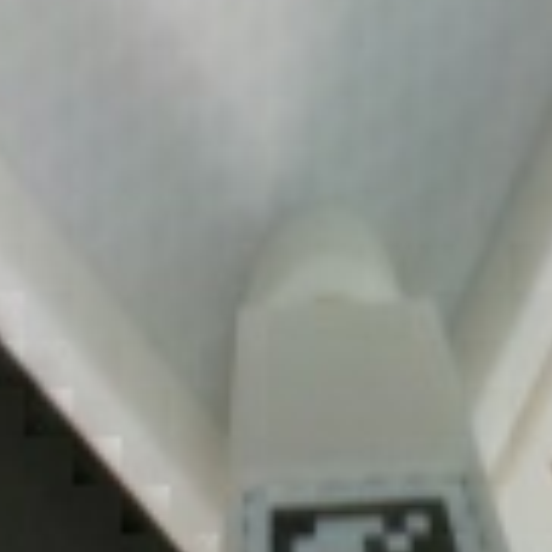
**Question:** What's the as-the-crow-flies distance from the surface at column 136, row 257 to the surface at column 130, row 87?
1) 18 mm
2) 30 mm
3) 49 mm
4) 81 mm
**Answer:** 1) 18 mm

**Question:** What's the as-the-crow-flies distance from the surface at column 336, row 239 to the surface at column 57, row 324?
1) 50 mm
2) 101 mm
**Answer:** 1) 50 mm

**Question:** What's the as-the-crow-flies distance from the surface at column 166, row 397 to the surface at column 263, row 245?
1) 39 mm
2) 25 mm
3) 61 mm
**Answer:** 2) 25 mm

**Question:** I'm checking: the surface at column 130, row 87 further than 100 mm from the camera?
1) Yes
2) No
**Answer:** 1) Yes

